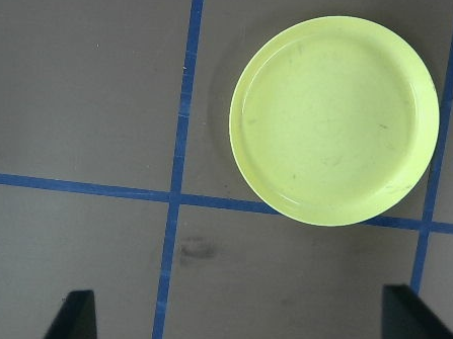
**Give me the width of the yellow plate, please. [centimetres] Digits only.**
18.7

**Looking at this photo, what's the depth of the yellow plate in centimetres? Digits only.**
42.7

